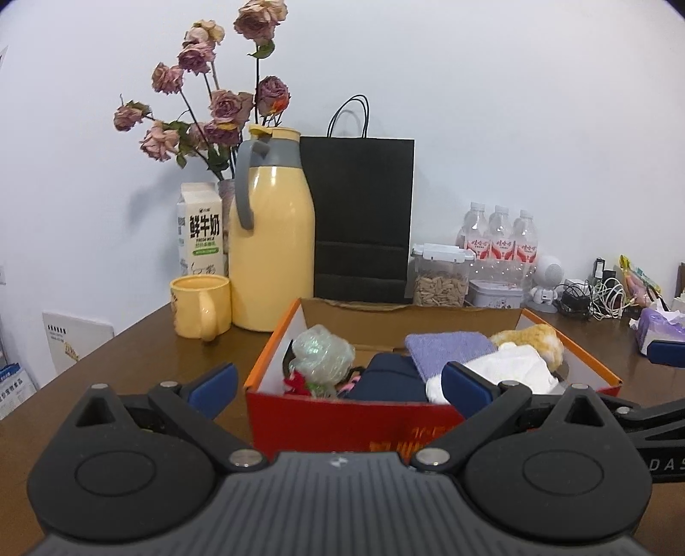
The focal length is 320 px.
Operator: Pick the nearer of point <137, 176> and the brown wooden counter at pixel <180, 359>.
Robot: The brown wooden counter at pixel <180, 359>, by the look of it.
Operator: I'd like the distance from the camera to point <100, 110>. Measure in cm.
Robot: Close to 62.9cm.
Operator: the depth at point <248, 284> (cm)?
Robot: Estimated at 46.2cm.
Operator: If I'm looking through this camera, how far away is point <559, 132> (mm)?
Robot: That's 589mm.
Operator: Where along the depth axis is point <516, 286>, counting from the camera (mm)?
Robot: Looks like 588mm.
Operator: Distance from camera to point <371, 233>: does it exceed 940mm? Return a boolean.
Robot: False
